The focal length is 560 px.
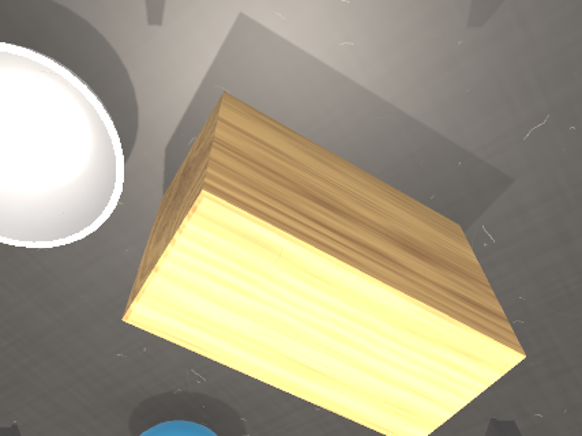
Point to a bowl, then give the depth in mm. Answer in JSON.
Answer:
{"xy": [10, 143], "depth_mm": 238}

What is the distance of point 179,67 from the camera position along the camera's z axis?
227mm

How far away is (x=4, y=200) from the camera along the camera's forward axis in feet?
0.795

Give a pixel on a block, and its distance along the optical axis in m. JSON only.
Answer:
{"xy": [319, 279], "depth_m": 0.179}

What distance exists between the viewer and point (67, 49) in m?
0.222

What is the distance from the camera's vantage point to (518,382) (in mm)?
332

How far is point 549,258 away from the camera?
28.4 cm

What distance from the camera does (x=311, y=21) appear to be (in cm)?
22.0

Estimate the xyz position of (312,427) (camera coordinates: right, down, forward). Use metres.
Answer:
(0.013, 0.131, 0.351)

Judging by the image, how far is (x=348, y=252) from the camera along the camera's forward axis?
0.603 feet

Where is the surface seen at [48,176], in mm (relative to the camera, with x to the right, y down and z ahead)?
(-111, -19, 248)

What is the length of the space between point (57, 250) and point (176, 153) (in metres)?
0.085

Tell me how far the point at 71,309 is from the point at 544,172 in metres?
0.245

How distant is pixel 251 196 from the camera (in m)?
0.175
